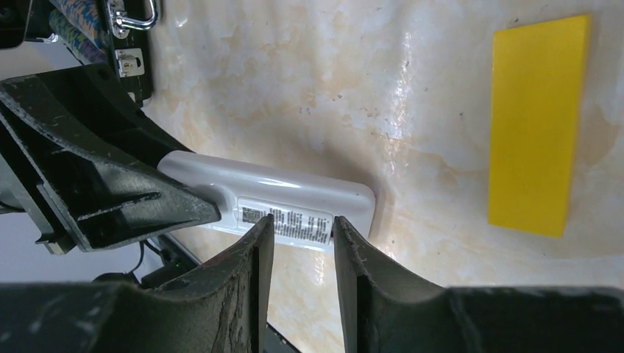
depth of the yellow block: 0.10 meters
the yellow block overall length: 0.07 meters
